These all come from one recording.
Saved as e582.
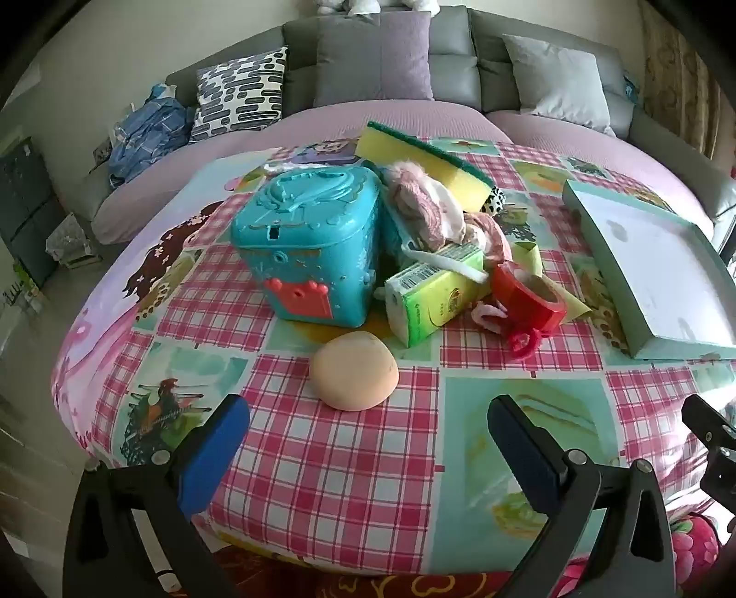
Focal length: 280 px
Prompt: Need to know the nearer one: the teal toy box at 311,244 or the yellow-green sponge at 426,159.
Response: The teal toy box is the nearer one.

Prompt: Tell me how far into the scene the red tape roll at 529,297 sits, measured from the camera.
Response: The red tape roll at 529,297 sits about 14.0 cm away.

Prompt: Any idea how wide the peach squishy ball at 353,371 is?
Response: 4.9 cm, roughly.

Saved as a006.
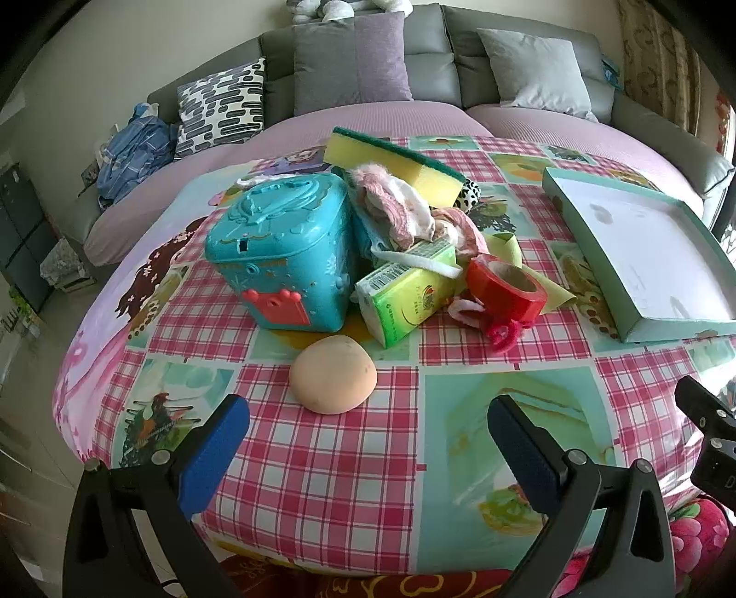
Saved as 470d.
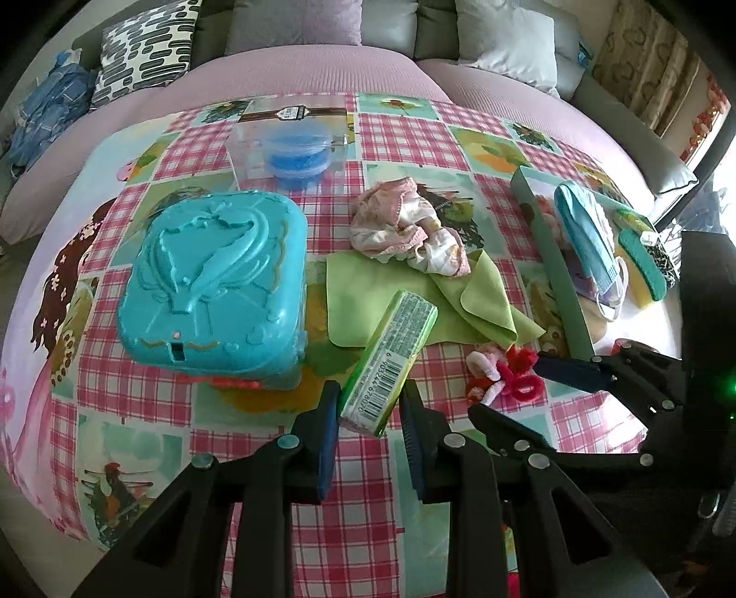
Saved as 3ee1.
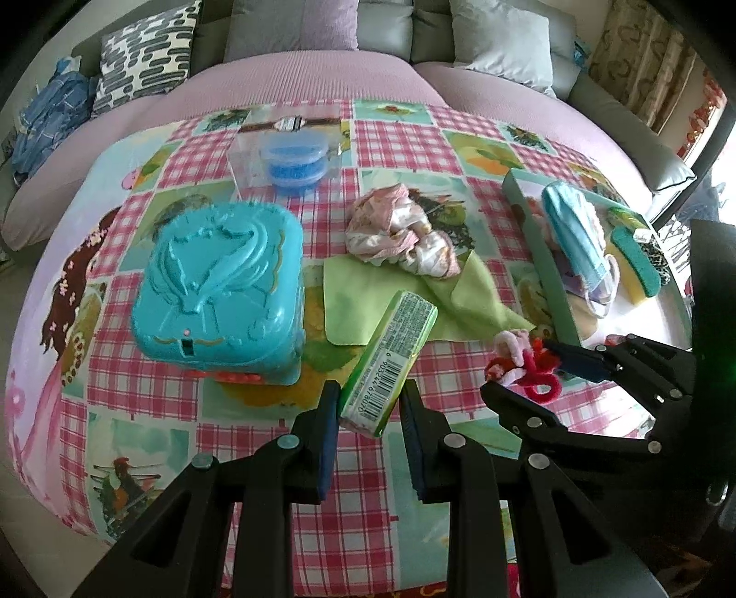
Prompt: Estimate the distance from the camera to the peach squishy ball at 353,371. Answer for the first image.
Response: It's about 15.2 cm away.

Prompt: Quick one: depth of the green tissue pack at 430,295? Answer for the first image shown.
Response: Looks like 15.0 cm.

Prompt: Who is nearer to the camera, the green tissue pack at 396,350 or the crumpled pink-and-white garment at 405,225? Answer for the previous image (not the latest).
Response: The green tissue pack, it seems.

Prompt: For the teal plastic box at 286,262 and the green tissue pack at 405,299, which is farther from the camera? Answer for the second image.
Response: The green tissue pack lies farther out.

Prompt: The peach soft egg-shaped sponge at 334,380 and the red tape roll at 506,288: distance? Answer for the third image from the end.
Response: Looks like 10.8 cm.

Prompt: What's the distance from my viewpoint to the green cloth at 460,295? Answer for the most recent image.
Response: Roughly 19.0 cm from the viewpoint.

